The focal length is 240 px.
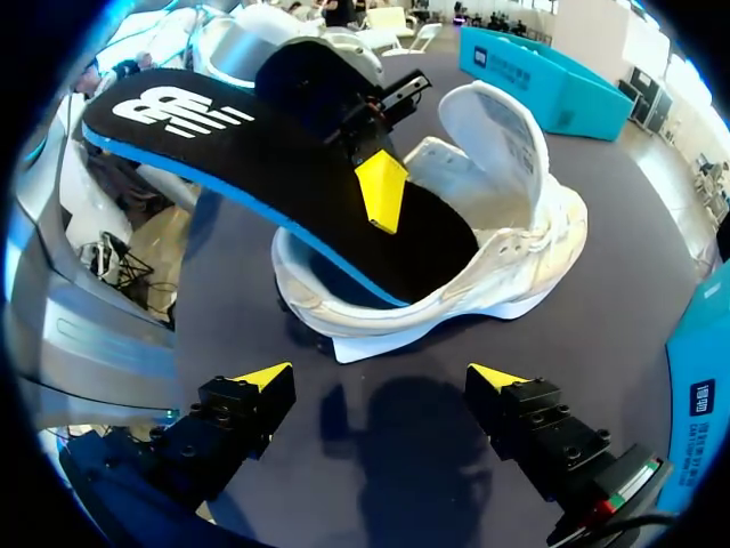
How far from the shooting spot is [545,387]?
0.076m

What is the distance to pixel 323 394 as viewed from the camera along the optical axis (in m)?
0.186

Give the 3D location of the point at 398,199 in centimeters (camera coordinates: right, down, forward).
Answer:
(0.9, -4.3, 12.1)

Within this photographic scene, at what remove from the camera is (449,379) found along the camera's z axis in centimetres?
18.1

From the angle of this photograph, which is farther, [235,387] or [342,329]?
[342,329]

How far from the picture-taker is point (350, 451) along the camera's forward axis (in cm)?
16.4

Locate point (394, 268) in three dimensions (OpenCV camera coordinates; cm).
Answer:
(0.6, -0.6, 11.7)

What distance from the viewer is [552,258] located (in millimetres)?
153

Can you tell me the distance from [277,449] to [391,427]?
111 millimetres

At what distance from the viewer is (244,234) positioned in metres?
0.267

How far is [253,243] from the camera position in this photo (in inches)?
10.18

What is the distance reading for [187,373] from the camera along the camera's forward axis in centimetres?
20.2

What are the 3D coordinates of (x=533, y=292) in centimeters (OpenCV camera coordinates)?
(12.1, 1.0, 16.3)

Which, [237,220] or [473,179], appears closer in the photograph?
[473,179]

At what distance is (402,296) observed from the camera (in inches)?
4.63

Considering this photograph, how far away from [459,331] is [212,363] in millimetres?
257

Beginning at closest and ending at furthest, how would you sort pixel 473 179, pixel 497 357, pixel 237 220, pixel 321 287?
pixel 321 287 → pixel 473 179 → pixel 497 357 → pixel 237 220

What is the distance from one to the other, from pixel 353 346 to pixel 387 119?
0.174 metres

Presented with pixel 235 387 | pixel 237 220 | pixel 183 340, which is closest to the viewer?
pixel 235 387

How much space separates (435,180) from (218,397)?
0.168 m

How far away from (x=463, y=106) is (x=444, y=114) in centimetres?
1.4

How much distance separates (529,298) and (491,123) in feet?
0.465

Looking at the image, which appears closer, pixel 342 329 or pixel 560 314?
pixel 342 329
